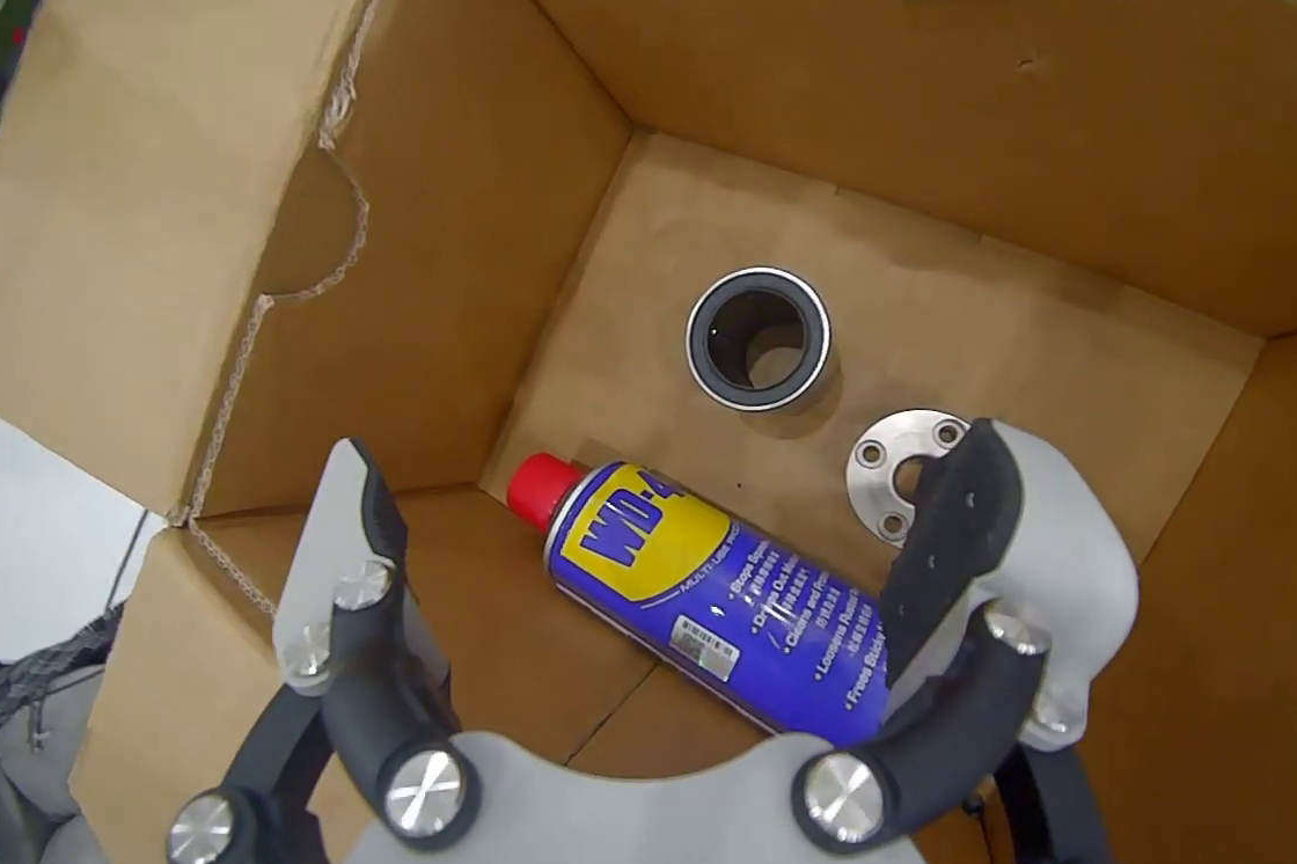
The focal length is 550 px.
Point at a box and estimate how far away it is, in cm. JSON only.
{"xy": [866, 53], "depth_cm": 15.0}
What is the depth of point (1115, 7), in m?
0.10
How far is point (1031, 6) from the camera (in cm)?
11.1
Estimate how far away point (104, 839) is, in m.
0.18
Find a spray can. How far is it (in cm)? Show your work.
Position in the image: (725, 609)
Edges: (660, 656), (746, 524)
Apparent span = sqrt((746 - 660)**2 + (656 - 524)**2) = 158 px
Real span ~ 6.1 cm
Distance = focal length * real span / apparent span = 550 * 6.1 / 158 = 21.2 cm
